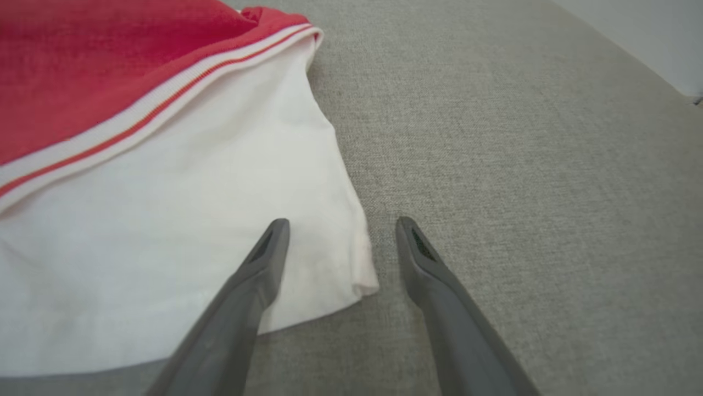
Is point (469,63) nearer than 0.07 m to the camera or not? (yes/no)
no

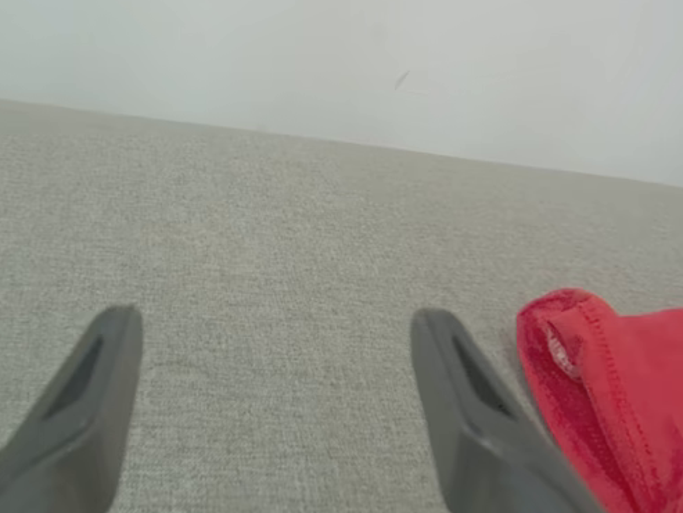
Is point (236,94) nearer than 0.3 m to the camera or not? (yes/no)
no

